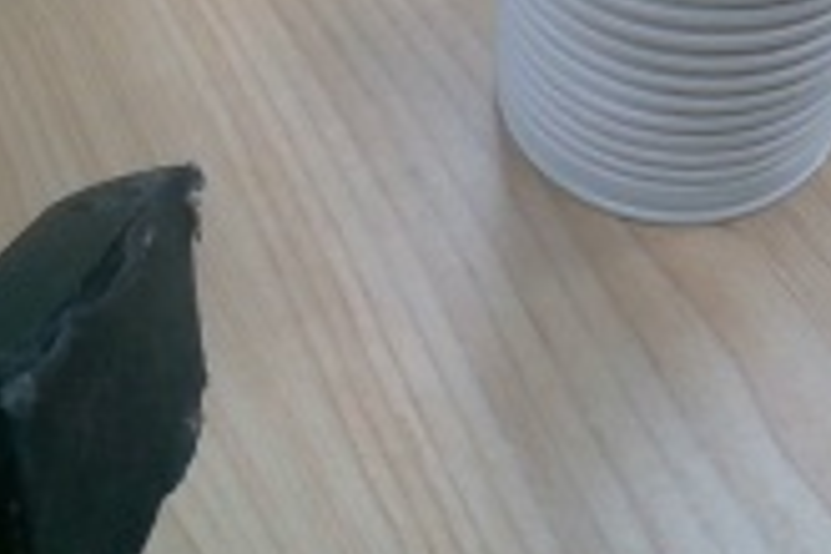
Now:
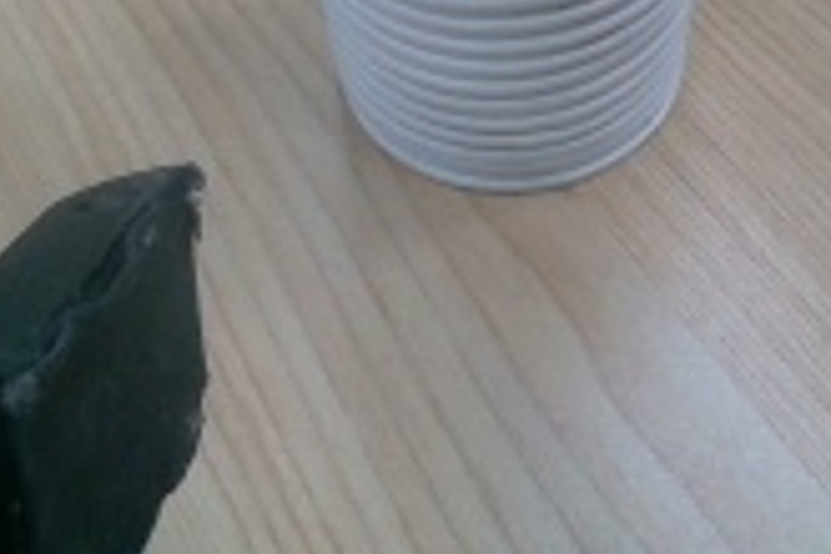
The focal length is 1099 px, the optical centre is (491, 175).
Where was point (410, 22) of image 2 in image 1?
[606, 52]
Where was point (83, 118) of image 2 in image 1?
[235, 120]
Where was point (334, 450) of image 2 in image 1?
[495, 475]
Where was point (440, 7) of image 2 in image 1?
[643, 40]
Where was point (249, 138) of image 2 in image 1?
[403, 151]
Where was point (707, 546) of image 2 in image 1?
out of view
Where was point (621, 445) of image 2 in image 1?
[785, 489]
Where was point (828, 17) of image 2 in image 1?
out of view
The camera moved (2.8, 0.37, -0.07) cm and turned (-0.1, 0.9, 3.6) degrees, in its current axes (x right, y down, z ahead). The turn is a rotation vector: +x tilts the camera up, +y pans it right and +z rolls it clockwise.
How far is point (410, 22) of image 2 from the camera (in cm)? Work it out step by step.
Same point in image 1: (606, 52)
Lens distortion: small
Without the rotation = (606, 52) rotated by (0.1, -0.9, -3.6) degrees = (581, 44)
Disparity in x = 581 - 410 = 171 px
Pixels from centre = 581 - 491 = 90 px
Depth = (focal length × move right - pixels from centre × move ahead) / disparity = (1099 × 2.8 - 90 × (-0.07)) / 171 = (3077.2 - (-6.3)) / 171 = 3083.5 / 171 = 18.0 cm
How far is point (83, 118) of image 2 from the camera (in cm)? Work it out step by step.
Same point in image 1: (235, 120)
Lens distortion: small
Without the rotation = (235, 120) rotated by (0.1, -0.9, -3.6) degrees = (214, 135)
Disparity in x = 214 - 83 = 131 px
Pixels from centre = 214 - 491 = -277 px
Depth = (focal length × move right - pixels from centre × move ahead) / disparity = (1099 × 2.8 - (-277) × (-0.07)) / 131 = (3077.2 - 19.39) / 131 = 3057.81 / 131 = 23.3 cm
